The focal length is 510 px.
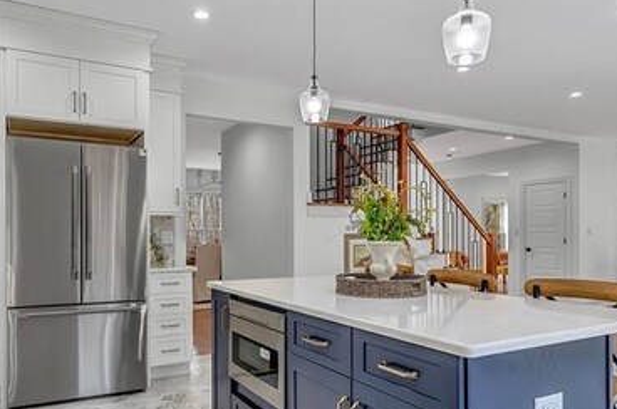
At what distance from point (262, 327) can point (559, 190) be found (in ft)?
26.1

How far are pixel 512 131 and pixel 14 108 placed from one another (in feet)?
21.7

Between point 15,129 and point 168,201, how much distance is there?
4.18 feet

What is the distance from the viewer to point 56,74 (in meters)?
3.52

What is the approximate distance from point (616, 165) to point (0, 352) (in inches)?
372

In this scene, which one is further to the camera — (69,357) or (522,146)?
(522,146)

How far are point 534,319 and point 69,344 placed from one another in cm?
302

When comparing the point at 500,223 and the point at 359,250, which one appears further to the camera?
the point at 500,223

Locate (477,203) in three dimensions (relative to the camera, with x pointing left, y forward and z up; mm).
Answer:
(-4232, 13095, -14)

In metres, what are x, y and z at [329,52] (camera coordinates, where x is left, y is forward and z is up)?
(-0.17, 4.46, 1.29)

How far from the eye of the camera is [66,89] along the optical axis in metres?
3.54

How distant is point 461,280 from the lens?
280 centimetres

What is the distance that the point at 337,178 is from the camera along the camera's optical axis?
6603 millimetres

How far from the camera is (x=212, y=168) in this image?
10628 mm

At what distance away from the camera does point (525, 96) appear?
6.03m

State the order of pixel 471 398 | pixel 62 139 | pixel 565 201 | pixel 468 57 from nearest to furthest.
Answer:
pixel 471 398 → pixel 468 57 → pixel 62 139 → pixel 565 201

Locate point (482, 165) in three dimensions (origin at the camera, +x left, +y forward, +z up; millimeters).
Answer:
(-3516, 10630, 773)

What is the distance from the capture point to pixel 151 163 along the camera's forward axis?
4.25m

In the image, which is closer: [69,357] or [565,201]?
[69,357]

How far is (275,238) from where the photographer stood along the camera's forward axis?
5.85 metres

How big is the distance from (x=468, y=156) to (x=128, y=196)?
28.6ft

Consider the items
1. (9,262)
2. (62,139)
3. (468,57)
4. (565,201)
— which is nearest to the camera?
(468,57)

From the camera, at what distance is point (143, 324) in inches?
145
